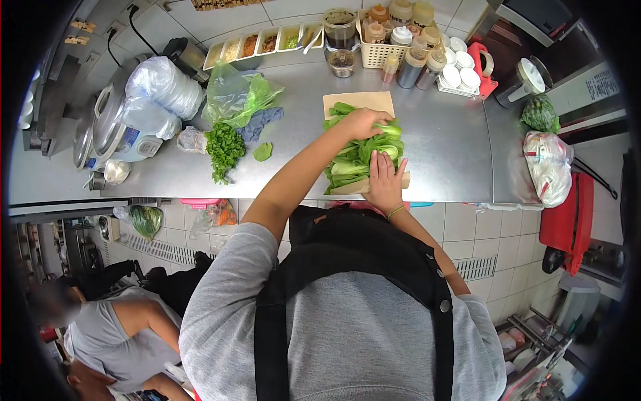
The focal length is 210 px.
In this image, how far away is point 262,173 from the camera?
596 millimetres

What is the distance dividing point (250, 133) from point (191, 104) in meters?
0.26

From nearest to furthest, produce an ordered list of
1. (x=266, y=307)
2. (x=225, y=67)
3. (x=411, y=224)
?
(x=266, y=307) → (x=411, y=224) → (x=225, y=67)

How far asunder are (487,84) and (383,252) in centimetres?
66.3

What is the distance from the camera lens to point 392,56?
43.8 centimetres

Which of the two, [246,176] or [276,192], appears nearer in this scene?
[276,192]

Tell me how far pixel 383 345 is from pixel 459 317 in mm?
112

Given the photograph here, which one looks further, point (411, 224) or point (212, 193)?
point (212, 193)

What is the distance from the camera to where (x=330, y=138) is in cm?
39.6

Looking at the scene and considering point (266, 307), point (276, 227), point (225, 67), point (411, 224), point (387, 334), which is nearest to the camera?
point (387, 334)

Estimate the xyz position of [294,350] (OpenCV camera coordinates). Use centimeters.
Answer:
(-2.5, 12.4, 13.6)

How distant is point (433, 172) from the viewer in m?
0.54

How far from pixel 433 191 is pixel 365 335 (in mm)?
504

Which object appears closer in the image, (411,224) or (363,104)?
(411,224)

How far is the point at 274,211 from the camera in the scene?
331 mm

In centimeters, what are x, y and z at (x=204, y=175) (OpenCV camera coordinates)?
(-41.4, -8.6, 62.0)

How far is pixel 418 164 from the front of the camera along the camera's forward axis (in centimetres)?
54.9

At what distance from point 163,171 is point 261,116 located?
0.50 meters

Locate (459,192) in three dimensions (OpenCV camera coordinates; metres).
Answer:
(0.414, -0.024, 0.536)

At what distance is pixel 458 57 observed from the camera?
445 mm

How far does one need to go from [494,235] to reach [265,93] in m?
1.81

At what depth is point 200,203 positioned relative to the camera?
89.3 cm

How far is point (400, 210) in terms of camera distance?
46.4 centimetres
